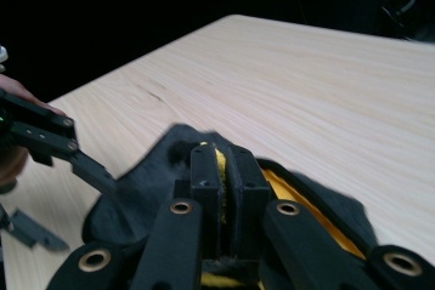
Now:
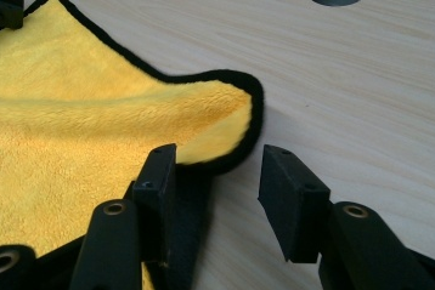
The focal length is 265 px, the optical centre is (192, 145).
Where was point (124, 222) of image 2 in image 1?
on the gripper
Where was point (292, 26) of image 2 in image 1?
out of view
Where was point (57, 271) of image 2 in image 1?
on the gripper
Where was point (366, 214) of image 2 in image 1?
on the gripper
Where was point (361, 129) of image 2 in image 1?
out of view
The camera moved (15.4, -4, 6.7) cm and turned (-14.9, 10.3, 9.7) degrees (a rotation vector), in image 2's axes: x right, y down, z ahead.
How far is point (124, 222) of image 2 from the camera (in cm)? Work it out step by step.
Same point in image 1: it moves with the camera, so can't triangulate
Depth ≈ 6.4 cm
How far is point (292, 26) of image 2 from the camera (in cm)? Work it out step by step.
Same point in image 1: out of view, so can't triangulate
Depth ≈ 22.0 cm
